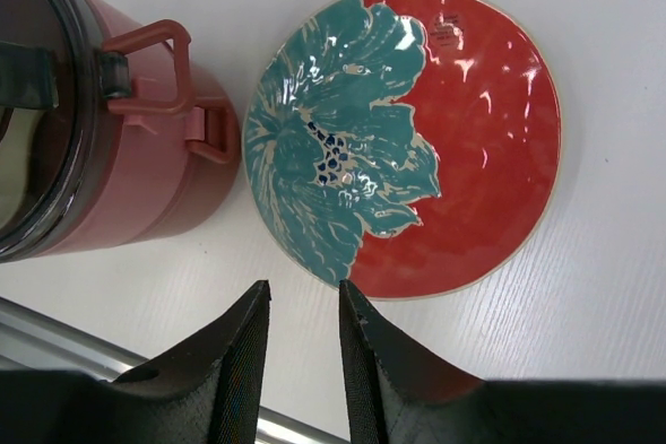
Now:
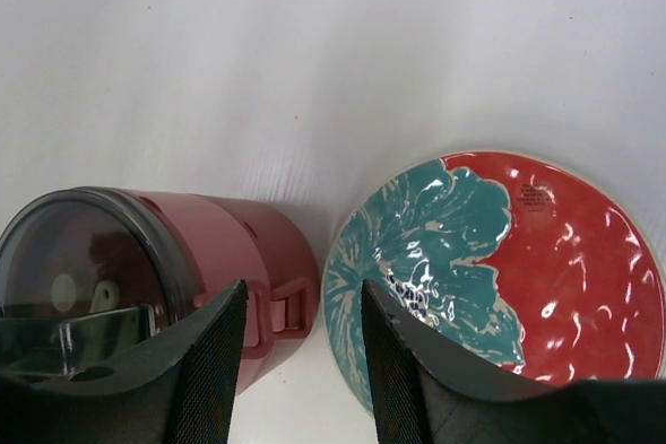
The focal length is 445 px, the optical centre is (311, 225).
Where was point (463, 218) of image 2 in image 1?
[381, 59]
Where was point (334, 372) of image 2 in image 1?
[257, 233]
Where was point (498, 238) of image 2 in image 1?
[414, 76]
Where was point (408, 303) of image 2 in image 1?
[331, 149]
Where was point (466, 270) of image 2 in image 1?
[385, 110]
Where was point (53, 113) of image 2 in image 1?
out of view
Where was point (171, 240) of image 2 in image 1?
out of view
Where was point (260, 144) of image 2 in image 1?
[174, 2]
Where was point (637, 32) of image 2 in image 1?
out of view
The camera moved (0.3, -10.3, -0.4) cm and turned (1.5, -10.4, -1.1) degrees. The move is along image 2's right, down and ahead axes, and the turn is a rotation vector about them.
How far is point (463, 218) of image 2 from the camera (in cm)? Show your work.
Match in image 1: (381, 59)
Lens distortion: small
Corrected for the turn = (381, 59) rotated by (-1.5, 10.4, 1.1) degrees = (469, 67)
Shift in y = 67 − 218 = -151 px
Pixels from centre = 67 − 225 = -158 px
Depth = (focal length × move down − pixels from centre × move ahead) / shift = (445 × (-10.3) − (-158) × (-0.4)) / (-151) = (-4583.5 − 63.2) / (-151) = -4646.7 / (-151) = 30.8 cm
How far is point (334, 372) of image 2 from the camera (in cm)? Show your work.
Match in image 1: (257, 233)
Lens distortion: small
Corrected for the turn = (257, 233) rotated by (-1.5, 10.4, 1.1) degrees = (338, 244)
Shift in y = 244 − 372 = -128 px
Pixels from centre = 244 − 225 = 19 px
Depth = (focal length × move down − pixels from centre × move ahead) / shift = (445 × (-10.3) − 19 × (-0.4)) / (-128) = (-4583.5 − (-7.6)) / (-128) = -4575.9 / (-128) = 35.7 cm
